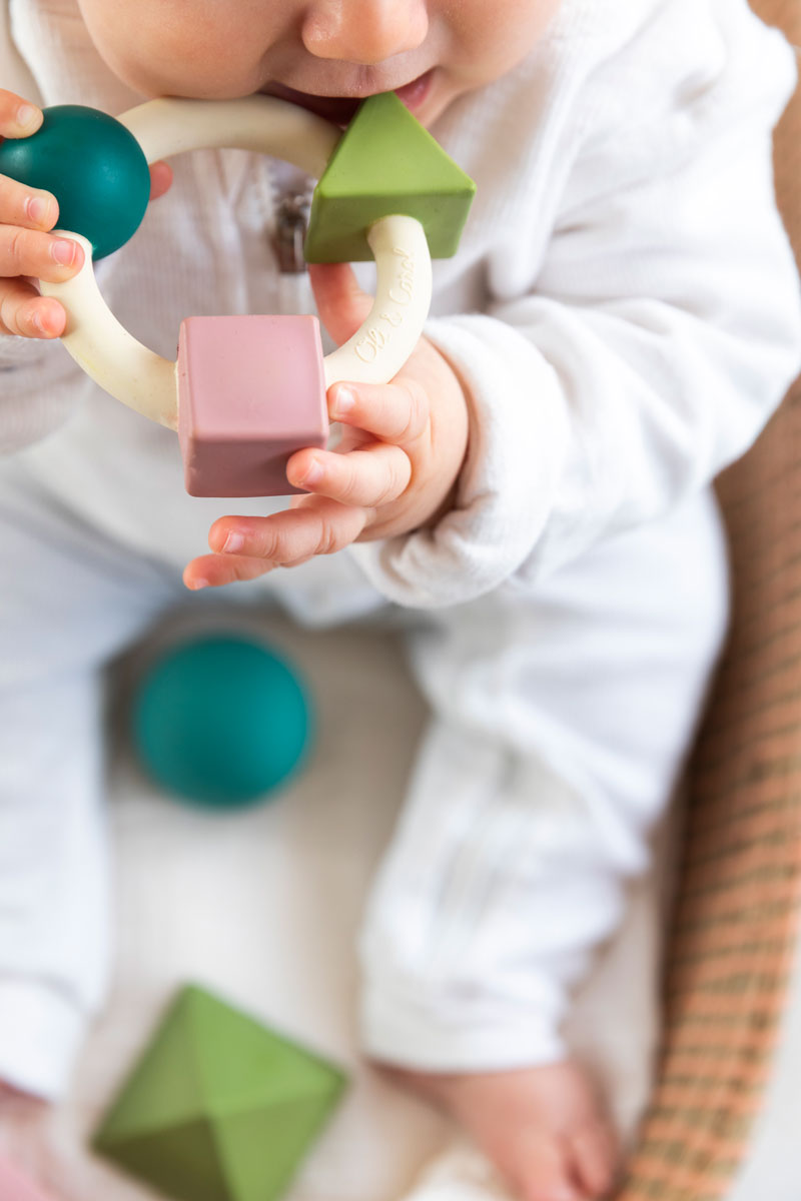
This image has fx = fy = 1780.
Work out how much farther the cream silicone ring @ <300, 150> lies from the camera than the pink cube bead @ <247, 400> does. Answer: 2.8 in.
Check whether the distance from the camera to the spot at <776, 829> exceeds 20 in. Answer: Yes.
Camera-to-spot at <675, 538> range? Answer: 25.0 in.
Compute the depth of the spot at <101, 167> in camera coordinates. Answer: 16.1 in.
Need depth of the spot at <495, 938> from the camera. Answer: 25.6 in.
Say how far the pink cube bead @ <247, 400> is from the cream silicone ring @ <300, 150>. Answer: 3.9 in.
